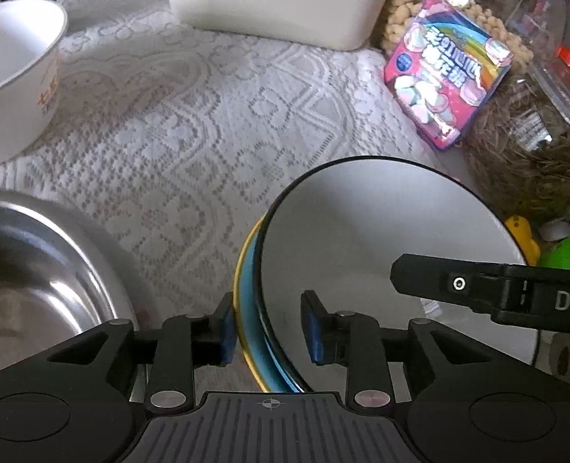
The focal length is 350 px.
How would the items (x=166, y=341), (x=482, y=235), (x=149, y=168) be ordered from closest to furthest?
(x=166, y=341)
(x=482, y=235)
(x=149, y=168)

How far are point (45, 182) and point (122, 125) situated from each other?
0.251 ft

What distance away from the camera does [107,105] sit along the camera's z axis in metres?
0.242

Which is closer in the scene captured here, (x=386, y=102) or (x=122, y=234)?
(x=122, y=234)

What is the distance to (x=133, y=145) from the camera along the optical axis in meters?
0.236

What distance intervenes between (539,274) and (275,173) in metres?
0.198

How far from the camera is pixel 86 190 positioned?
20.8cm

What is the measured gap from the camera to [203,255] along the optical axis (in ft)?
0.699

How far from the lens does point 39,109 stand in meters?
0.188

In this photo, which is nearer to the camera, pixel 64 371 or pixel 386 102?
pixel 64 371

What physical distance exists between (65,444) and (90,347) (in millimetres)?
38

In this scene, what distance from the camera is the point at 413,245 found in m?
0.170

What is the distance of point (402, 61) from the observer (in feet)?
1.111

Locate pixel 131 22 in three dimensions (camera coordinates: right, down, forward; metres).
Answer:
(-0.171, -0.234, 0.310)

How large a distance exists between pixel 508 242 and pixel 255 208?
16.3 centimetres

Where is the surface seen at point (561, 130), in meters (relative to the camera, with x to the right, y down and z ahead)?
(0.256, -0.088, 0.232)

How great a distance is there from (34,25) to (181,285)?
247 mm

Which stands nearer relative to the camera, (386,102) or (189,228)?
(189,228)

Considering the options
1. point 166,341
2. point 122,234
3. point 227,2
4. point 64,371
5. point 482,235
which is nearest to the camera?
point 64,371

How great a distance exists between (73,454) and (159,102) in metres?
0.275

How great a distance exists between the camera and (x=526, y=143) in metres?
0.256

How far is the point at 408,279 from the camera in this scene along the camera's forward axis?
146 millimetres

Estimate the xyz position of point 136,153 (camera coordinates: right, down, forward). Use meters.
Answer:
(-0.109, -0.056, 0.234)
